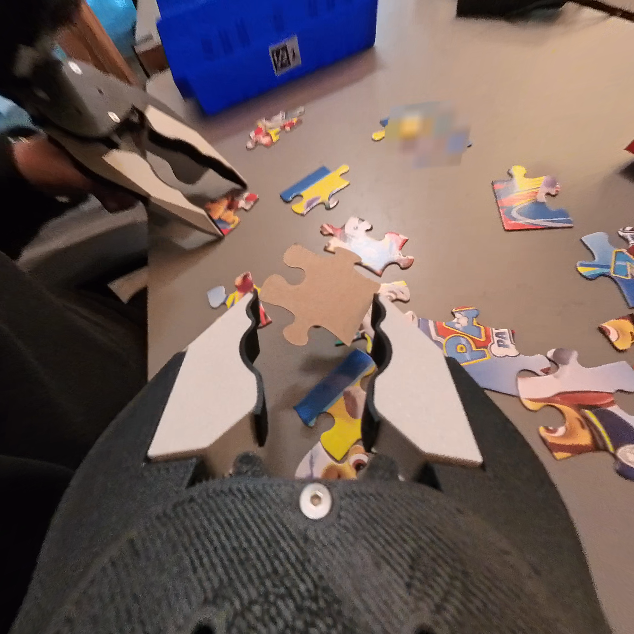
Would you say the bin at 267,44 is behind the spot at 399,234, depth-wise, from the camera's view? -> Yes
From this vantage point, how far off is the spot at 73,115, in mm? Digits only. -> 202
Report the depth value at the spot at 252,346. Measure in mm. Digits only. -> 106
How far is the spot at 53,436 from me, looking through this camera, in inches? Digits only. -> 6
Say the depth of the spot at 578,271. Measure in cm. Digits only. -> 18
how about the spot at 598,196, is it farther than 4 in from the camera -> Yes
